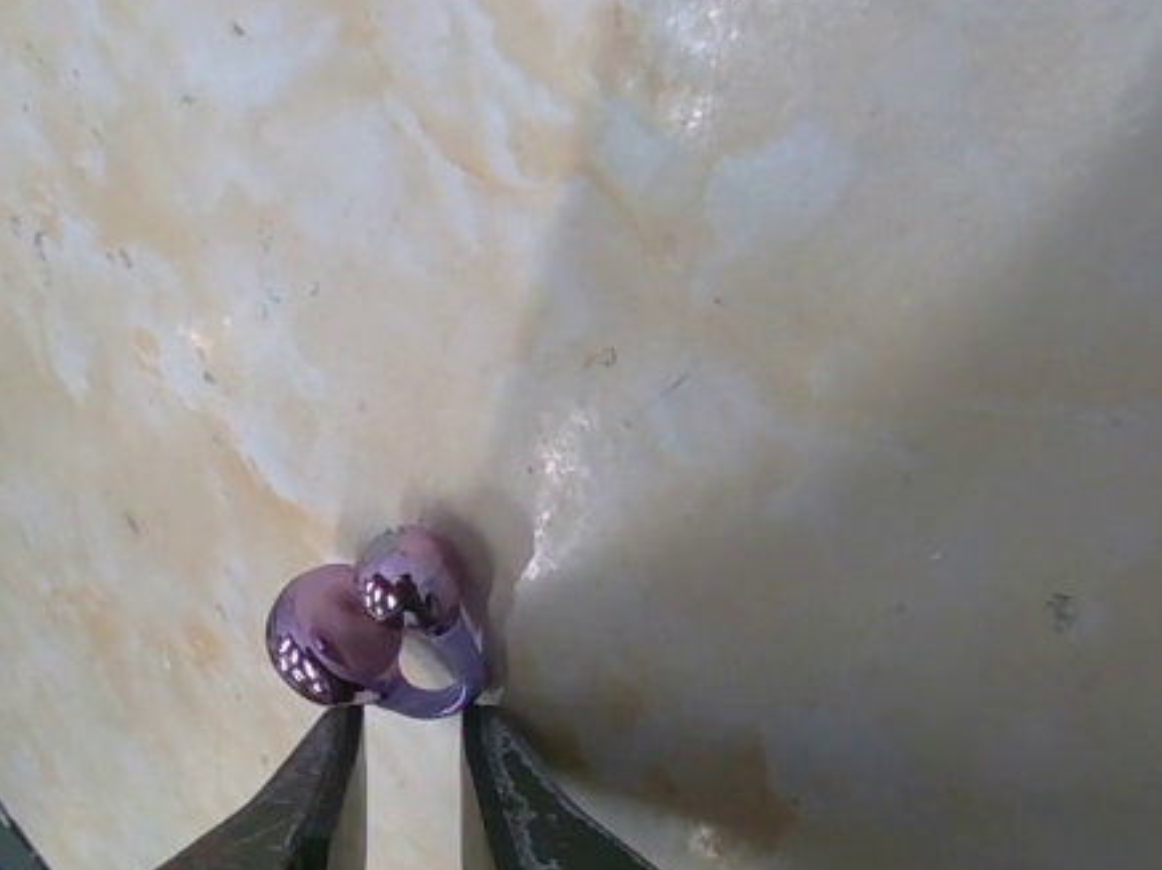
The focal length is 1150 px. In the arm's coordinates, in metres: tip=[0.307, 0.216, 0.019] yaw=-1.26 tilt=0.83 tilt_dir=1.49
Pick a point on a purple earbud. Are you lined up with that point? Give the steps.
Purple earbud: pixel (378, 631)
Going straight down, the gripper lands at: (423, 721)
Error right in the image ≈ -0.004 m
Error up in the image ≈ 0.015 m
Image right, in the arm's axes = (cos(yaw), sin(yaw)) = (cos(-1.26), sin(-1.26)) = (0.306, -0.952)
Image up, in the arm's axes = (-sin(yaw), cos(yaw)) = (0.952, 0.306)
Move = error right × image right + error up × image up = -0.004 × (0.306, -0.952) + 0.015 × (0.952, 0.306) = (0.013, 0.008) m
Goal = tip + move = (0.307, 0.216) + (0.013, 0.008) = (0.320, 0.224) m
Length of the move = √(0.013² + 0.008²) = 0.015 m
Lined up (within 0.02 m)? 0.015 < 0.02, so yes
